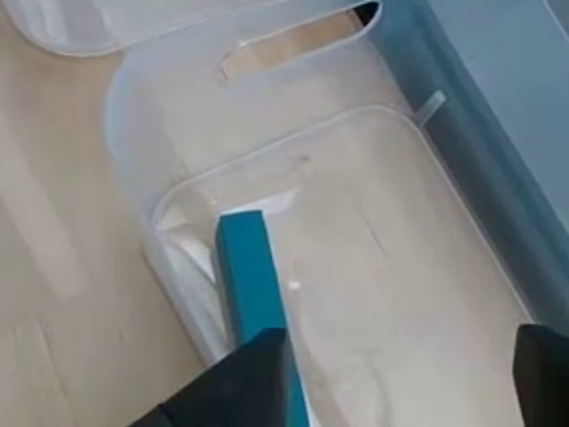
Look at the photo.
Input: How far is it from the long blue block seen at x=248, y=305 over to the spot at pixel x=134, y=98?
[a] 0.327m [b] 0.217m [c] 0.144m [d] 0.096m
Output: d
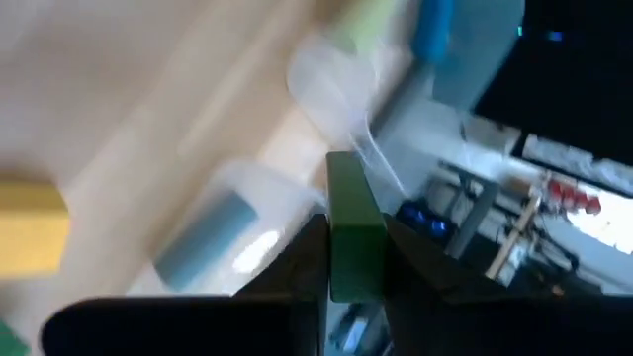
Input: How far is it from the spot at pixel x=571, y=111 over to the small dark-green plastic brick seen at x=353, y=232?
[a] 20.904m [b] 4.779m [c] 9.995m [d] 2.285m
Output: d
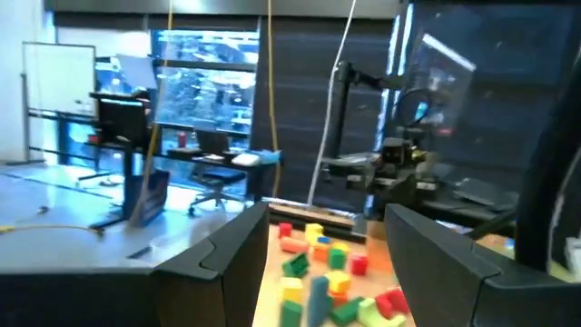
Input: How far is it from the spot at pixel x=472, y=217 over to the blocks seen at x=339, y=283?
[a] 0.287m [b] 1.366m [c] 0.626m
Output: c
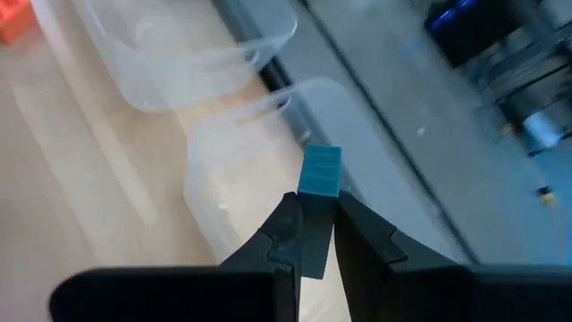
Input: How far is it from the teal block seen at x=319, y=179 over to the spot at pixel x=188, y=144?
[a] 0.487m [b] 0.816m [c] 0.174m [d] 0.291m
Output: c
